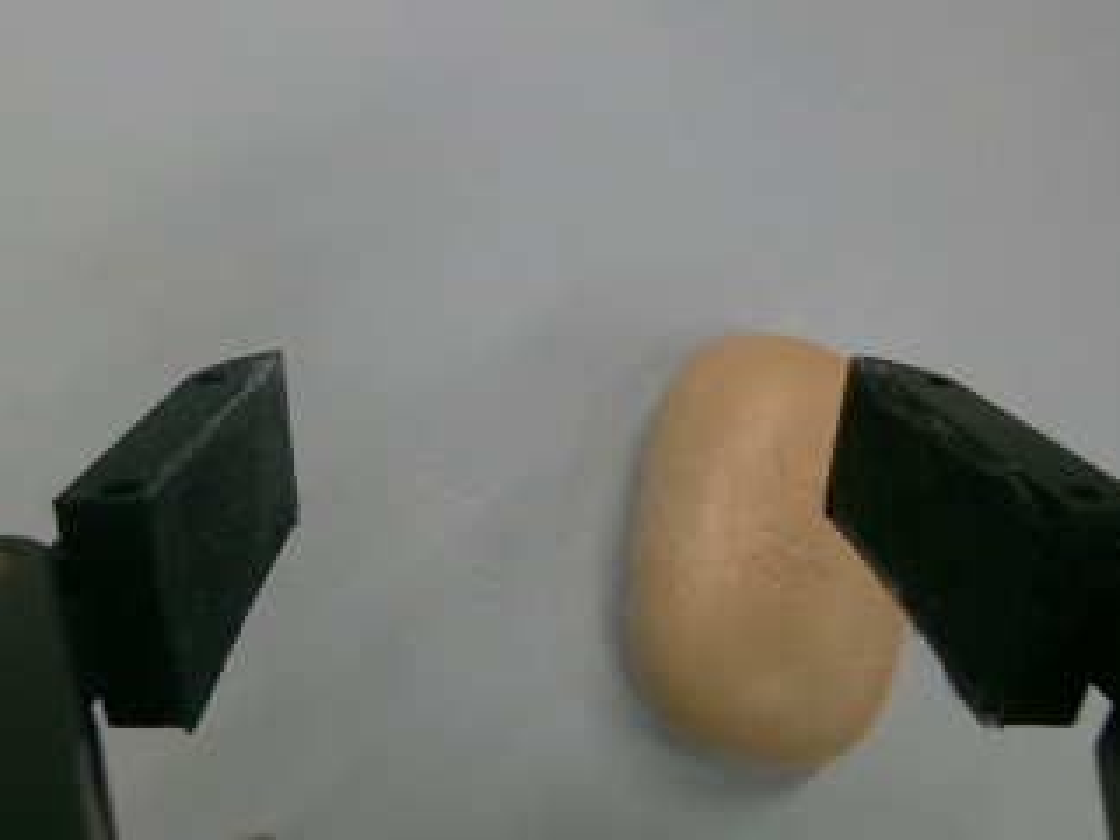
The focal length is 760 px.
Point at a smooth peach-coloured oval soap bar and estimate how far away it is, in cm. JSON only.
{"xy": [764, 617], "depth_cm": 14.8}
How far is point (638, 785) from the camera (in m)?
0.158
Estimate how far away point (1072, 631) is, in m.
0.073
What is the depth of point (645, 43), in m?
0.223
